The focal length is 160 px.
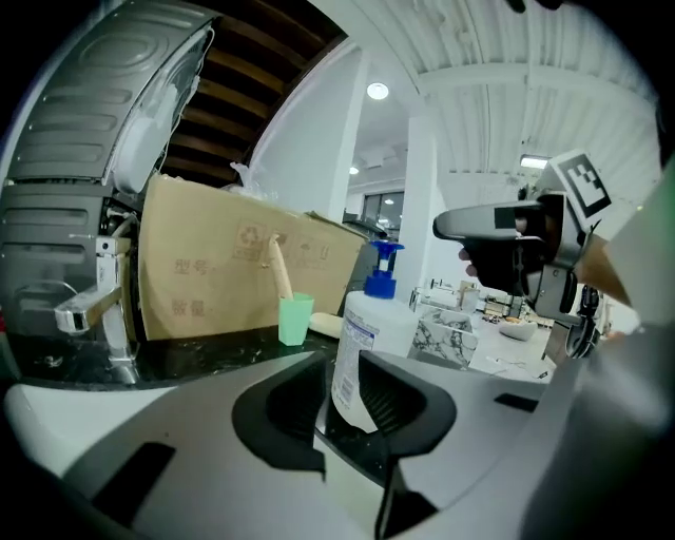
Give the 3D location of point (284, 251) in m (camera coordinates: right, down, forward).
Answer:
(-0.115, -0.043, 0.316)

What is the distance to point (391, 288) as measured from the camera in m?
0.142

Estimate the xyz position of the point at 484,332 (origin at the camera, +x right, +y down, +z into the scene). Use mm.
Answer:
(2976, 1250, 2516)

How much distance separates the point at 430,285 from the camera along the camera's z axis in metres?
2.541

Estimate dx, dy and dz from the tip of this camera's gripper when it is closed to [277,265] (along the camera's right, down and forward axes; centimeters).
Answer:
(-11.5, -6.6, 15.3)

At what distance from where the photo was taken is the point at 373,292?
0.142 m

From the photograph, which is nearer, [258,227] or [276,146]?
[258,227]

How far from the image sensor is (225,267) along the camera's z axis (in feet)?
0.803

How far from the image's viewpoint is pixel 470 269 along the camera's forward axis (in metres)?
0.158

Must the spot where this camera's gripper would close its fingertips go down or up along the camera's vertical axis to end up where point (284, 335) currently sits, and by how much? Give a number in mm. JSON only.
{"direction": "down", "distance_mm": 67}

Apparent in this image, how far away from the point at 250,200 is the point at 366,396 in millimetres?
309

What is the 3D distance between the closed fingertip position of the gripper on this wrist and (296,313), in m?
0.194

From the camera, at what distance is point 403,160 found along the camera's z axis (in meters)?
3.773

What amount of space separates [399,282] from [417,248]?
1.051 feet

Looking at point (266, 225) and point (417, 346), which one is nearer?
point (266, 225)

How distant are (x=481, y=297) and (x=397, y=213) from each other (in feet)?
13.346

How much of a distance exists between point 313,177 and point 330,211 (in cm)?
26.9

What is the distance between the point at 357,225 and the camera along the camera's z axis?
40.27 inches

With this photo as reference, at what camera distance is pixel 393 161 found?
3891mm

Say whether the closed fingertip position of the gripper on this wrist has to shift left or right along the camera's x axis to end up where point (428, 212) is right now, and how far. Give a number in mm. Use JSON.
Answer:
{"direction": "right", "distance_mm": 713}

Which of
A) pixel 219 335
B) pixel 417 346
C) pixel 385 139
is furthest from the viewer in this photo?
pixel 385 139

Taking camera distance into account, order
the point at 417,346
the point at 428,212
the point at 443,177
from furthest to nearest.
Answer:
the point at 443,177 > the point at 428,212 > the point at 417,346

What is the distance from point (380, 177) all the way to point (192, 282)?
5501mm

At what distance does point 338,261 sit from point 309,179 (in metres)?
0.617

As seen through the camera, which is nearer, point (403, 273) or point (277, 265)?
point (277, 265)

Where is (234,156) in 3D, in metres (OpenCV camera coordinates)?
(-1.164, -1.279, 1.342)

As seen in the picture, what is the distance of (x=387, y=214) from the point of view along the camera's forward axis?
5271 millimetres
